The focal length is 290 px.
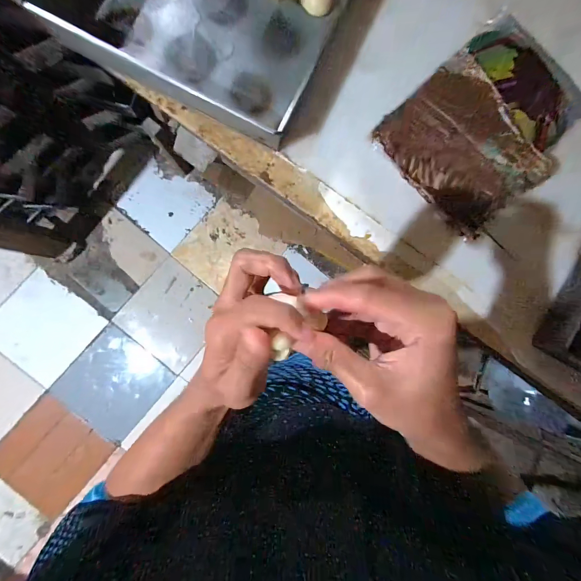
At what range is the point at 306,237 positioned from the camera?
1447 mm

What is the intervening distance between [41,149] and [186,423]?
1362 mm

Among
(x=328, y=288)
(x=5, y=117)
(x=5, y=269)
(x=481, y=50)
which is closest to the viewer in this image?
(x=328, y=288)

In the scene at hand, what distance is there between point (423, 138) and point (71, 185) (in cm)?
140.1

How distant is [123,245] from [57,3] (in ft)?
3.565

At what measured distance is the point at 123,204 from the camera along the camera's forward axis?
4.567 feet

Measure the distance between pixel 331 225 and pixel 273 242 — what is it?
37.23 inches

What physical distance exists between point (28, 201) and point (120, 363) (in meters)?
0.773

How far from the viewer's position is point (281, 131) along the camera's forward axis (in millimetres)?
447

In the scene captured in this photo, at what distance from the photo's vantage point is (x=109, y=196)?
1368 millimetres

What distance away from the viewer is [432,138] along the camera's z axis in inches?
20.23

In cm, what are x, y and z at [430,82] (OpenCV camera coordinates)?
(24.8, -36.9, 50.4)

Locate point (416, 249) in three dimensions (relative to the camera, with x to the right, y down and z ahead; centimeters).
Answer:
(24.1, -8.0, 55.5)

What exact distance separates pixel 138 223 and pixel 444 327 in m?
1.518

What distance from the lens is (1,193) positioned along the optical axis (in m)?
1.108

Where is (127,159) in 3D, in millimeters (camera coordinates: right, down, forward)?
(-738, -593, 1333)

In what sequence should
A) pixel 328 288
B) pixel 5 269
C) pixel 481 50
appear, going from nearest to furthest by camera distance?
1. pixel 328 288
2. pixel 481 50
3. pixel 5 269

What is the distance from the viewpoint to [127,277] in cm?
139.6

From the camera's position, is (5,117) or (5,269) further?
(5,269)

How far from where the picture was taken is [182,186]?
55.54 inches

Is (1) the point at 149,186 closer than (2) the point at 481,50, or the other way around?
(2) the point at 481,50

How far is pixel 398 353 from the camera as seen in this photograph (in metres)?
0.183
